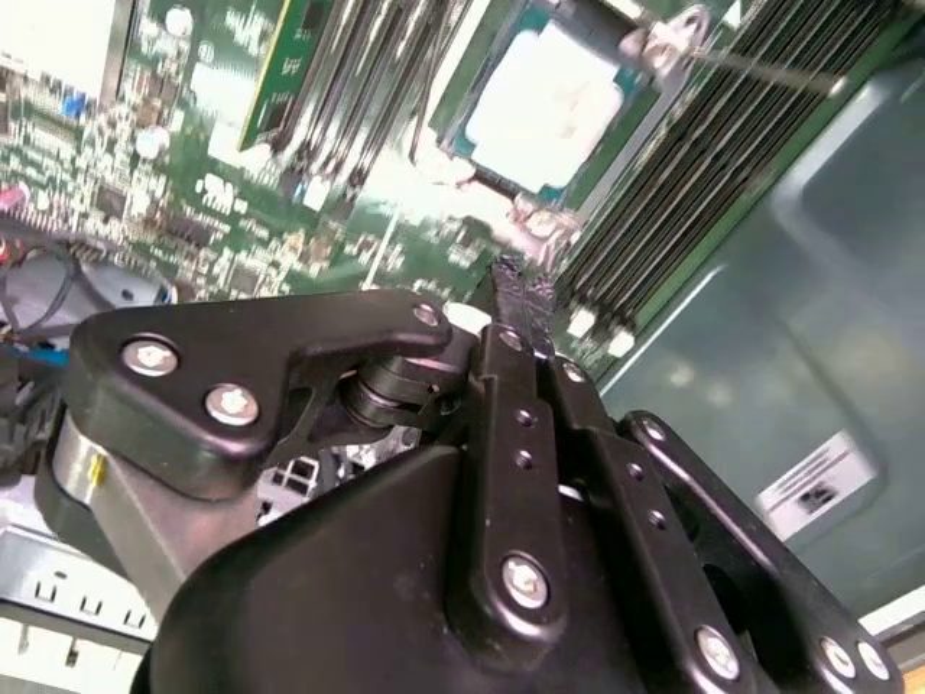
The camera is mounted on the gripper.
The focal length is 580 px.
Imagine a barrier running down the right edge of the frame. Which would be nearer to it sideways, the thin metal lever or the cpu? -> the thin metal lever
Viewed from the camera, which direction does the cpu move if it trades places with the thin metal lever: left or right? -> right
